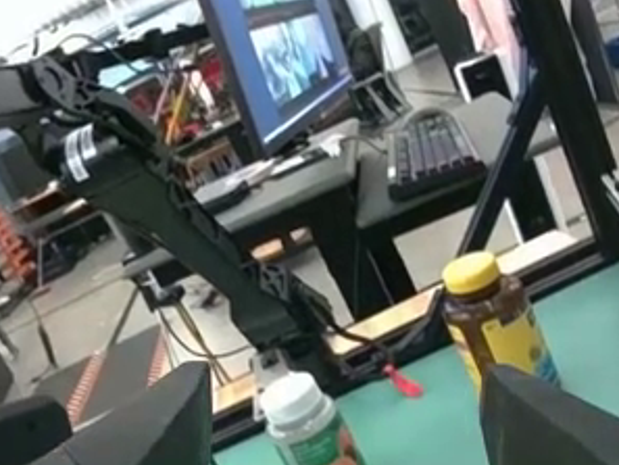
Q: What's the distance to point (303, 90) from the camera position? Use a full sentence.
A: From where the picture was taken, point (303, 90) is about 1.238 m away.
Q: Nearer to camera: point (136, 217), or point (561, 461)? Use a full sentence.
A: Of the two, point (136, 217) and point (561, 461), the one nearest the camera is point (561, 461).
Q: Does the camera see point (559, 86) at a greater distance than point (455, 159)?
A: no
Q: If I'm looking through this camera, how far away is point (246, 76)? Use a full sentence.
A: From the viewpoint of this photo, point (246, 76) is 1.023 m away.
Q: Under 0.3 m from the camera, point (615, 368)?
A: no
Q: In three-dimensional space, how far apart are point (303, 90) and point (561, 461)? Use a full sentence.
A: Point (303, 90) and point (561, 461) sit about 1.193 m from each other.
